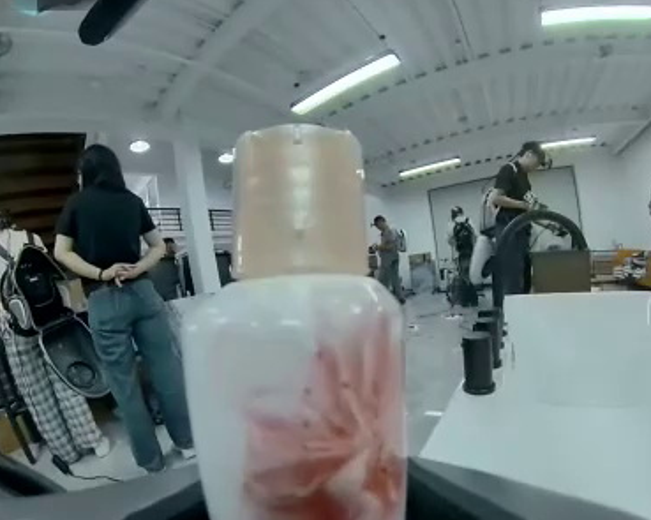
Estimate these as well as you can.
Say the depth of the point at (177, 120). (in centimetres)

285.9

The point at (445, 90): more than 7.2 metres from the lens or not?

no

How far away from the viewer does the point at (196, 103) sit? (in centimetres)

283.0

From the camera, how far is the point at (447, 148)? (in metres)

4.767

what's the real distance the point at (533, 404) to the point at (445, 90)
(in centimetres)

411.0

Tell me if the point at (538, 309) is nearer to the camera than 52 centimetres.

no

